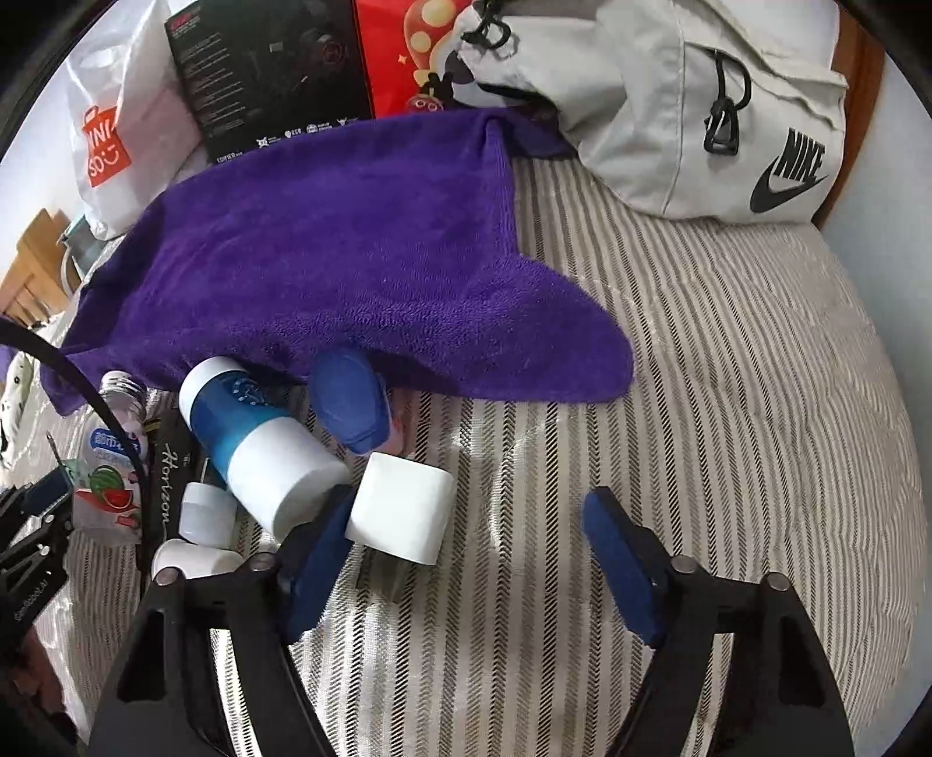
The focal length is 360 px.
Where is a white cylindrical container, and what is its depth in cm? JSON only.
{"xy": [402, 507], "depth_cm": 9.7}
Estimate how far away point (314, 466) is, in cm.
9.9
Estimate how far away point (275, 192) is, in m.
0.22
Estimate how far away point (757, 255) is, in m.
0.18
